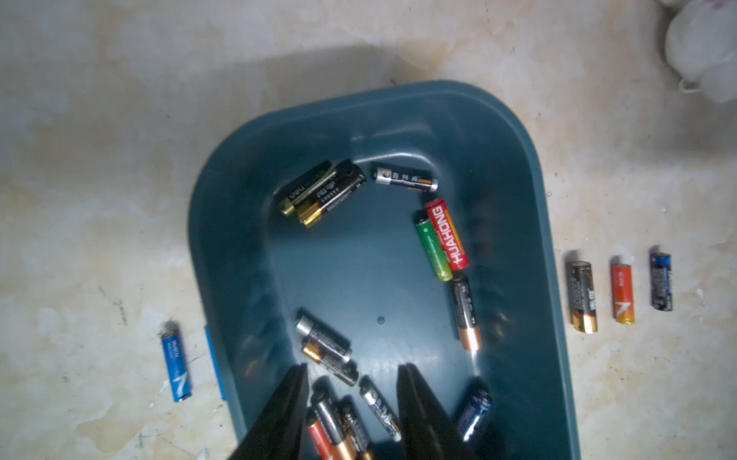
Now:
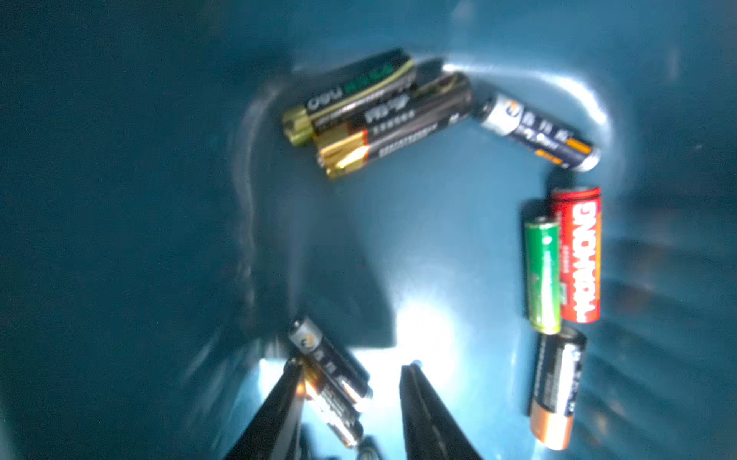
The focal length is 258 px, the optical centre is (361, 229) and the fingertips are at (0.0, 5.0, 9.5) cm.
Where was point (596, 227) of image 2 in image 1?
[446, 217]
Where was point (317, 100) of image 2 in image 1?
[293, 193]
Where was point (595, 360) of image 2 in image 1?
[479, 291]
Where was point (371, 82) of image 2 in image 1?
[316, 179]
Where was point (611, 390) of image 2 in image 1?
[496, 307]
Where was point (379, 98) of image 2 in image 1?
[321, 185]
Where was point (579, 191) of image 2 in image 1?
[434, 201]
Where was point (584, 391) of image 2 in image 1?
[480, 310]
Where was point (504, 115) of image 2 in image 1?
[383, 177]
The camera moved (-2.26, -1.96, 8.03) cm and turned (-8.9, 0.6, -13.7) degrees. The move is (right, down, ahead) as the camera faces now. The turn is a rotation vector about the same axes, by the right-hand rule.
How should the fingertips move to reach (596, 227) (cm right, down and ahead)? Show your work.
In image 1: (446, 217)
Lens distortion: small
Corrected for the turn = (446, 217) rotated by (8.9, -0.6, 13.7) degrees = (449, 197)
Parallax in x = 449 − 596 = -147 px
Pixels from centre = 449 − 361 = 88 px
Depth = (focal length × move right − pixels from centre × move ahead) / parallax = (258 × (-2.26) − 88 × 8.03) / (-147) = (-583.08 − 706.64) / (-147) = -1289.72 / (-147) = 8.8 cm
Right of the camera = (x − centre x) × depth / focal length = (596 − 361) × 8.8 / 258 = 8.0 cm
Down from the camera = (y − centre y) × depth / focal length = (227 − 229) × 8.8 / 258 = -0.1 cm
Offset = (right, down, depth) − fingertips = (8.0, -0.1, 8.8) − (0.0, 5.0, 9.5) = (8.0, -5.1, -0.7) cm
If I closed now, would that point be between the fingertips? no
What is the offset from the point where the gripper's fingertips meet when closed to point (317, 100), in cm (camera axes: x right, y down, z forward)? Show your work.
In image 1: (293, 193)
Lens distortion: small
Corrected for the turn = (293, 193) rotated by (8.9, -0.6, 13.7) degrees = (303, 135)
Parallax in y = 135 − 100 = 35 px
Pixels from centre = 135 − 229 = -94 px
Depth = (focal length × move down − pixels from centre × move ahead) / parallax = (258 × (-1.96) − (-94) × 8.03) / 35 = (-505.68 − (-754.82)) / 35 = 249.14 / 35 = 7.1 cm
Right of the camera ≈ -1.2 cm
Down from the camera ≈ -3.4 cm
Offset = (right, down, depth) − fingertips = (-1.2, -3.4, 7.1) − (0.0, 5.0, 9.5) = (-1.2, -8.4, -2.4) cm
If I closed now, would that point be between the fingertips? no
